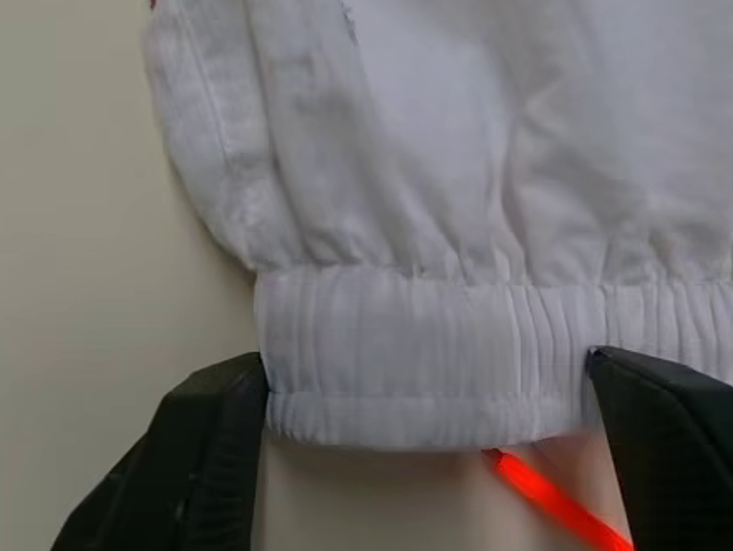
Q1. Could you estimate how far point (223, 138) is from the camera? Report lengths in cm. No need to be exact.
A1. 10

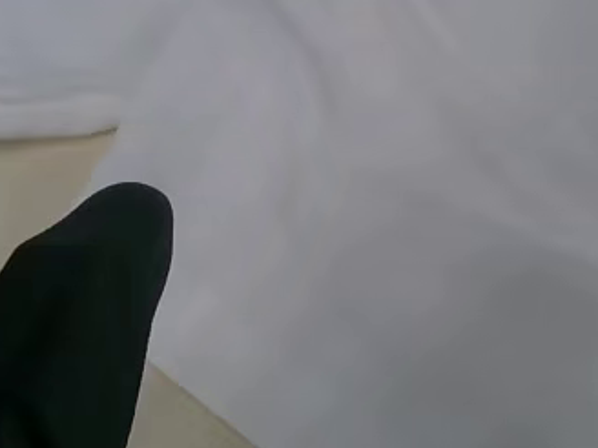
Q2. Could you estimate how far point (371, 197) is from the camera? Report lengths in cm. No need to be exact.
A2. 23

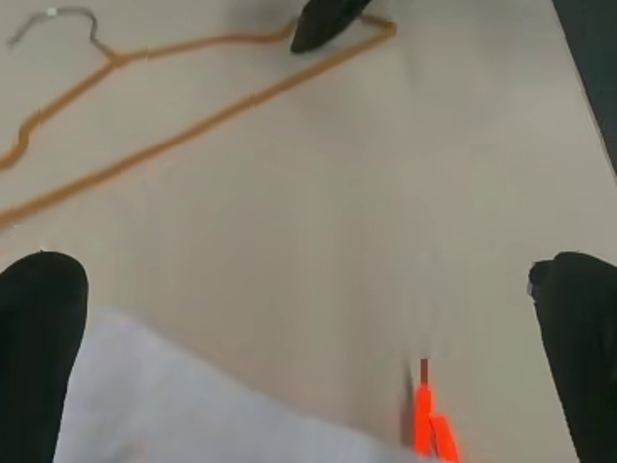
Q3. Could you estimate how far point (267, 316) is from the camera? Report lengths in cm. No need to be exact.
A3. 25

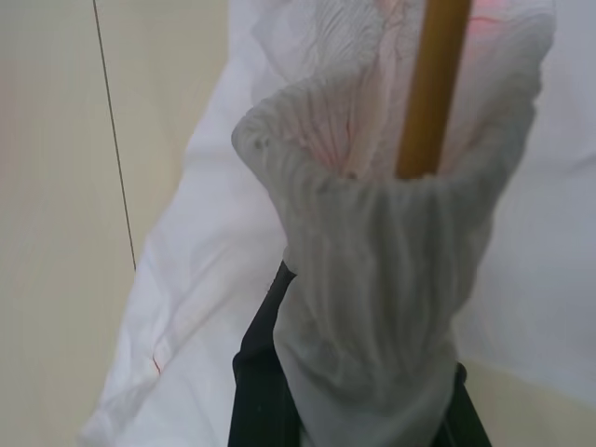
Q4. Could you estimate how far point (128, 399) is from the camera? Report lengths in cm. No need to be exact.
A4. 21

